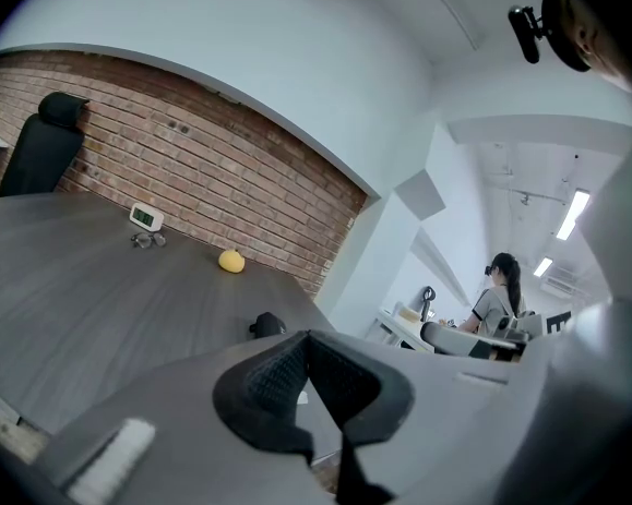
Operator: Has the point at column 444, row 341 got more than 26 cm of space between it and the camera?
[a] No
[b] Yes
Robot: [a] No
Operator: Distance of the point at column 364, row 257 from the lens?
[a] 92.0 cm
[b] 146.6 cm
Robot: [a] 92.0 cm
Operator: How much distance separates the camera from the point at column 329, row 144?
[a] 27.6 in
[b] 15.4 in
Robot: [a] 27.6 in
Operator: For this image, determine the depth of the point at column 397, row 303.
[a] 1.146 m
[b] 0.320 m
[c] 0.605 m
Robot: [a] 1.146 m
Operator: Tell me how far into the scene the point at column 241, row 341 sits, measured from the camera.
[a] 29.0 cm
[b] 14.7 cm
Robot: [a] 29.0 cm
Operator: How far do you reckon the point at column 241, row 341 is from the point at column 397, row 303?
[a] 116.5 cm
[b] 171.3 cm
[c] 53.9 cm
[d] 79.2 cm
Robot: [a] 116.5 cm
